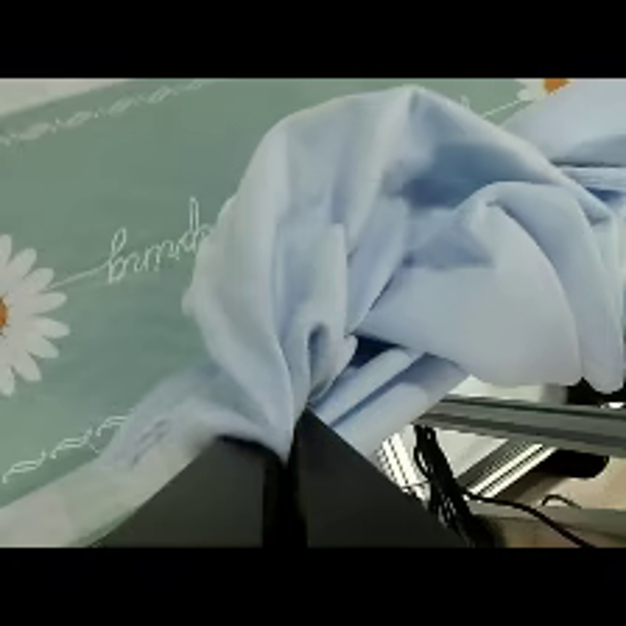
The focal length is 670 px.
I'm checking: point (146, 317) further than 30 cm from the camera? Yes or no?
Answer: yes
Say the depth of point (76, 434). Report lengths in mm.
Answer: 493 mm
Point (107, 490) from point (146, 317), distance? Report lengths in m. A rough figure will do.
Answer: 0.13 m
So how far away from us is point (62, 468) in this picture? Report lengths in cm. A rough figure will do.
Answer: 49 cm
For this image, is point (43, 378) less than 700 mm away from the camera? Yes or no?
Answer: yes
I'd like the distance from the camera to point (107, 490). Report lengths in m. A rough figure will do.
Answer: 0.50 m
